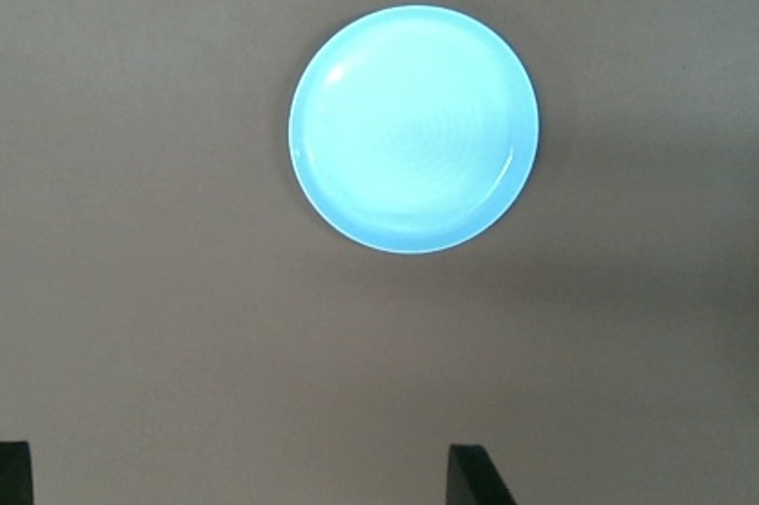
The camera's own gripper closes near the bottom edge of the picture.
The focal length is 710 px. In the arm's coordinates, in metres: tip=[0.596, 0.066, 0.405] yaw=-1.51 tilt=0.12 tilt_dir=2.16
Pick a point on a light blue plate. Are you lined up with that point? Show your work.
Light blue plate: at (414, 129)
Where the gripper would land: (324, 219)
Gap right in the picture ~ 0.070 m
Gap up in the picture ~ 0.071 m
Picture right, in the arm's axes = (cos(yaw), sin(yaw)) = (cos(-1.51), sin(-1.51)) = (0.061, -0.998)
Picture up, in the arm's axes = (-sin(yaw), cos(yaw)) = (0.998, 0.061)
Move = gap right * picture right + gap up * picture up = 0.070 * (0.061, -0.998) + 0.071 * (0.998, 0.061) = (0.075, -0.066) m
New position = tip + move = (0.596, 0.066) + (0.075, -0.066) = (0.671, 0.000) m
Length of the move = sqrt(0.075**2 + (-0.066)**2) = 0.100 m
Lined up (within 0.02 m)? 0.100 >= 0.02, so no
